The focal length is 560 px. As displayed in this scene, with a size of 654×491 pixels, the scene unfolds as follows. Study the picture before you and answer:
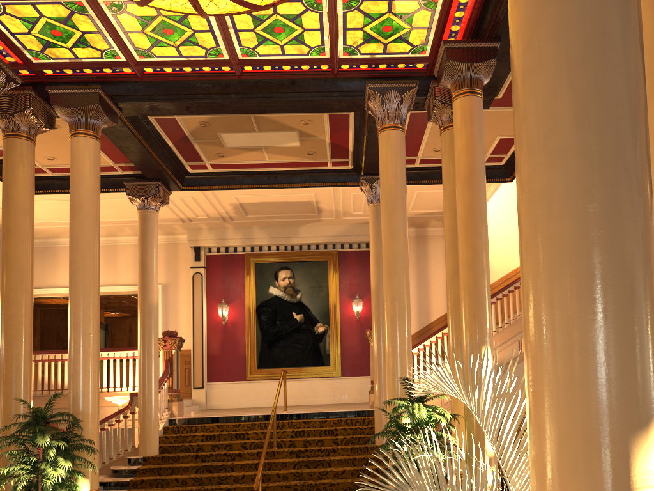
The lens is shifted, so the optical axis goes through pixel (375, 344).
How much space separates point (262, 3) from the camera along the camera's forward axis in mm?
5511

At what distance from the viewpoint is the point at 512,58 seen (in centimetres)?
159

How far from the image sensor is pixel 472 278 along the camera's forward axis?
20.5 ft

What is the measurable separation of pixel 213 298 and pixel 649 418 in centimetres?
1459

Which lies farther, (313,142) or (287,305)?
(287,305)

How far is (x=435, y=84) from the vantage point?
7.07 meters

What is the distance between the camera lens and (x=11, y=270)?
6837 millimetres

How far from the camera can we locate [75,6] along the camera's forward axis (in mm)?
5860

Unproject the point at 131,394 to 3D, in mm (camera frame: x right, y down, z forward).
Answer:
(-4319, 896, 10043)

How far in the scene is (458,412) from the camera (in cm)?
699

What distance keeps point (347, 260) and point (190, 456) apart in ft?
24.0

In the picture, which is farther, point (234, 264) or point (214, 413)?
point (234, 264)

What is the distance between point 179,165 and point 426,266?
7.52 meters

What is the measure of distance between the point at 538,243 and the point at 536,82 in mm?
430

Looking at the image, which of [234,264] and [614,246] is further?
[234,264]

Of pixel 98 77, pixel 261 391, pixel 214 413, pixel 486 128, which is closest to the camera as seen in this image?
pixel 98 77

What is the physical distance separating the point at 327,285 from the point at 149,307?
5.89 m

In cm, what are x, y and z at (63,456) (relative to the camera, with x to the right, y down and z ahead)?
(-336, 123, 610)

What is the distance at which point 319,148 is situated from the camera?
9.70 m

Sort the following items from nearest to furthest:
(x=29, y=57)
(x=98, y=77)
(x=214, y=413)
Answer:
(x=29, y=57)
(x=98, y=77)
(x=214, y=413)

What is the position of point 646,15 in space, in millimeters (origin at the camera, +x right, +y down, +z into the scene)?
(1178, -1432, 2416)

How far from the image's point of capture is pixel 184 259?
50.1 ft

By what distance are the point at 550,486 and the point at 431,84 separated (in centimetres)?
678
